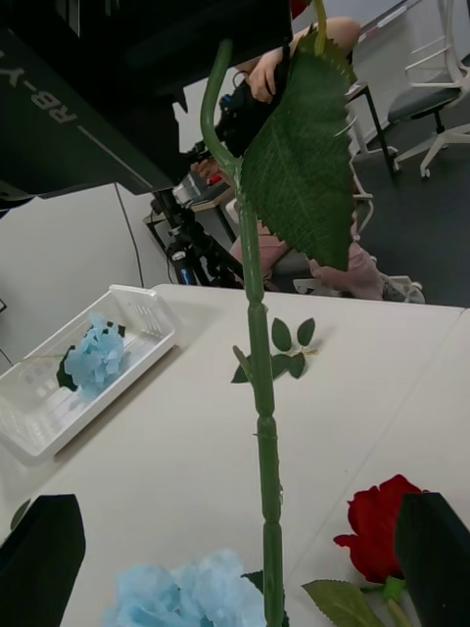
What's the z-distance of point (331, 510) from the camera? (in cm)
I'd say 36.3cm.
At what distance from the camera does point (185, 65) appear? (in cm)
It's roughly 13.6cm from the lens.
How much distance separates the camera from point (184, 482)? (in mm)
I'd say 483mm.
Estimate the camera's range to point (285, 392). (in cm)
It's about 52.4cm away.
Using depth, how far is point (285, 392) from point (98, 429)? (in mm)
My estimate is 361mm.
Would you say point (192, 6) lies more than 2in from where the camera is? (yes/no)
yes
